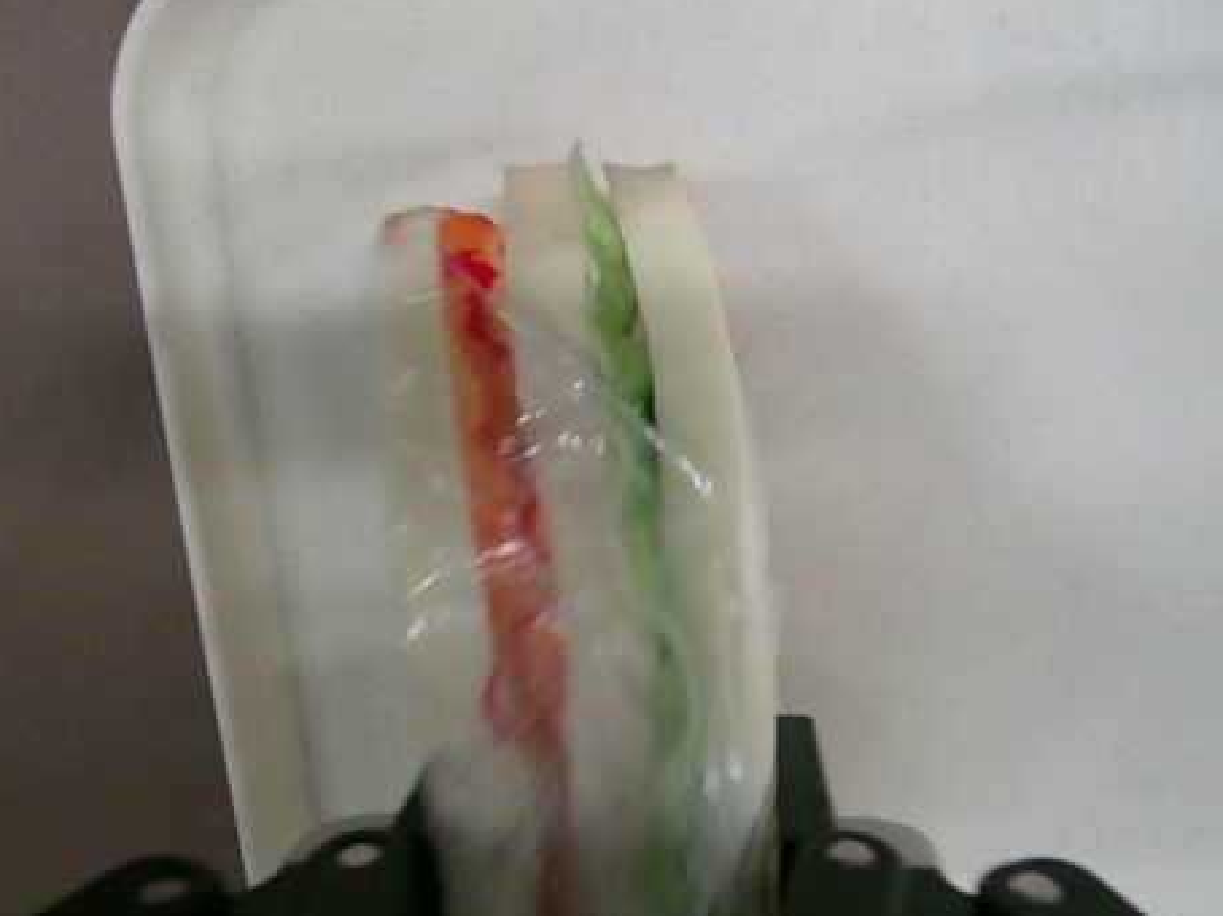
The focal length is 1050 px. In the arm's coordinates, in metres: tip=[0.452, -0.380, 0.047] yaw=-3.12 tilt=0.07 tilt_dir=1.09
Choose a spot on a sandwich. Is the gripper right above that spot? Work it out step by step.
Sandwich: pixel (575, 526)
Where the gripper would land: (638, 766)
Gap right in the picture ~ -0.003 m
Gap up in the picture ~ 0.049 m
Picture right, in the arm's axes = (cos(yaw), sin(yaw)) = (cos(-3.12), sin(-3.12)) = (-1.000, -0.022)
Picture up, in the arm's axes = (-sin(yaw), cos(yaw)) = (0.022, -1.000)
Move = gap right * picture right + gap up * picture up = -0.003 * (-1.000, -0.022) + 0.049 * (0.022, -1.000) = (0.004, -0.049) m
New position = tip + move = (0.452, -0.380) + (0.004, -0.049) = (0.456, -0.429) m
Distance to move = sqrt(0.004**2 + (-0.049)**2) = 0.049 m
Lined up (within 0.02 m)? 0.049 >= 0.02, so no
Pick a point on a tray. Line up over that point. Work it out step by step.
Tray: pixel (1143, 308)
Where the gripper would land: (638, 766)
Gap right in the picture ~ 0.090 m
Gap up in the picture ~ 0.065 m
Picture right, in the arm's axes = (cos(yaw), sin(yaw)) = (cos(-3.12), sin(-3.12)) = (-1.000, -0.022)
Picture up, in the arm's axes = (-sin(yaw), cos(yaw)) = (0.022, -1.000)
Move = gap right * picture right + gap up * picture up = 0.090 * (-1.000, -0.022) + 0.065 * (0.022, -1.000) = (-0.089, -0.067) m
New position = tip + move = (0.452, -0.380) + (-0.089, -0.067) = (0.363, -0.447) m
Distance to move = sqrt((-0.089)**2 + (-0.067)**2) = 0.111 m
Lined up before moving (within 0.02 m)? 0.111 >= 0.02, so no
